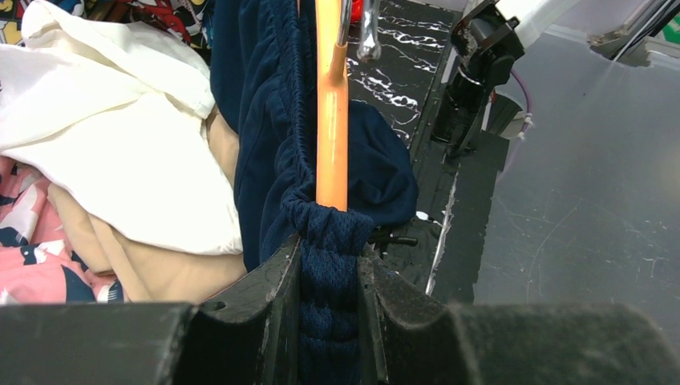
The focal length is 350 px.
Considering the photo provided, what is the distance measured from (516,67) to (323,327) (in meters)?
0.660

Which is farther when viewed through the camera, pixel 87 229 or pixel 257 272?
pixel 87 229

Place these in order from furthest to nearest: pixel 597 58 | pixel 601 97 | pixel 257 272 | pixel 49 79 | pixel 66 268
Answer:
pixel 597 58
pixel 601 97
pixel 49 79
pixel 66 268
pixel 257 272

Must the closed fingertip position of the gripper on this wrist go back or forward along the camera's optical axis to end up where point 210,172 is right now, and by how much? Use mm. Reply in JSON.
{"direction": "forward", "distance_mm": 251}

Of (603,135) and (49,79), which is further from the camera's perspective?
(603,135)

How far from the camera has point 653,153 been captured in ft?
1.757

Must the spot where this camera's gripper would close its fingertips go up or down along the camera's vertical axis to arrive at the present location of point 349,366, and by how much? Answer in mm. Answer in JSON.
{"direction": "down", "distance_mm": 37}

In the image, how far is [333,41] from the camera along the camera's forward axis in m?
0.141

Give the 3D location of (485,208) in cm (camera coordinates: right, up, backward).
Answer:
(20.6, -1.7, -46.9)

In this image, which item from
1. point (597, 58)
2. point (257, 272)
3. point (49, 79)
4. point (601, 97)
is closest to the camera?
point (257, 272)

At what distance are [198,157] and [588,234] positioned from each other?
1.687 ft

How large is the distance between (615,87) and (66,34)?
83.7 centimetres

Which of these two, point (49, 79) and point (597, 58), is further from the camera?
point (597, 58)

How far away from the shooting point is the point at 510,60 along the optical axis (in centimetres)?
44.7

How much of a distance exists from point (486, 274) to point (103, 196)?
45.1 centimetres

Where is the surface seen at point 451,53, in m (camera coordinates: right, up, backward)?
(0.212, 0.257, -0.622)

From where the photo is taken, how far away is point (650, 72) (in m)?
0.628

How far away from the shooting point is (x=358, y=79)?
572mm

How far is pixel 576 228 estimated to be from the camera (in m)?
0.463

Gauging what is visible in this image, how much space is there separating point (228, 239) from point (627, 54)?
2.554ft

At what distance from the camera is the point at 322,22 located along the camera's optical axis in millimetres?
143

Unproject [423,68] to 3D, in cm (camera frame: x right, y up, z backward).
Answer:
(15.5, 21.9, -59.5)

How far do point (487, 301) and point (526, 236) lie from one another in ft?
0.362

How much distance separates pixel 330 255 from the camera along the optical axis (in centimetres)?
11.5

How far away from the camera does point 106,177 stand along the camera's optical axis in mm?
383

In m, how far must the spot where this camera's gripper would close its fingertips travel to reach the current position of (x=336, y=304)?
0.041

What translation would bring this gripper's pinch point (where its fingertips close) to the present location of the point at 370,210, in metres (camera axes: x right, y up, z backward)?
(0.049, -0.001, -0.289)
